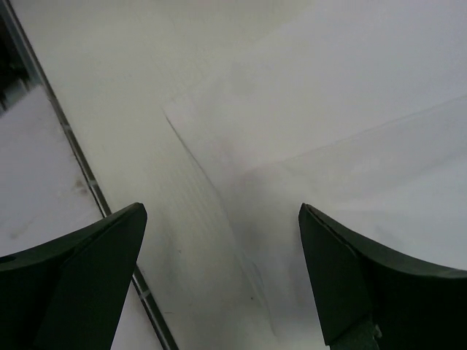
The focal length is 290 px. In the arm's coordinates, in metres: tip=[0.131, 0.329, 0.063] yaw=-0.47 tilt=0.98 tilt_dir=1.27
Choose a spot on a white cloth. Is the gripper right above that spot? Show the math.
White cloth: pixel (338, 117)
Spot straight below the gripper: (241, 208)
Offset right in the picture ≈ 0.064 m
Offset up in the picture ≈ 0.060 m
Picture right, in the arm's axes = (cos(yaw), sin(yaw)) = (cos(-0.47), sin(-0.47)) = (0.892, -0.453)
Picture up, in the arm's axes = (-sin(yaw), cos(yaw)) = (0.453, 0.892)
Move = offset right * picture right + offset up * picture up = 0.064 * (0.892, -0.453) + 0.060 * (0.453, 0.892) = (0.084, 0.025) m
Target = tip + move = (0.131, 0.329) + (0.084, 0.025) = (0.215, 0.354) m
Length of the move = sqrt(0.084^2 + 0.025^2) = 0.088 m
Lined up (within 0.02 m)? 0.088 >= 0.02, so no
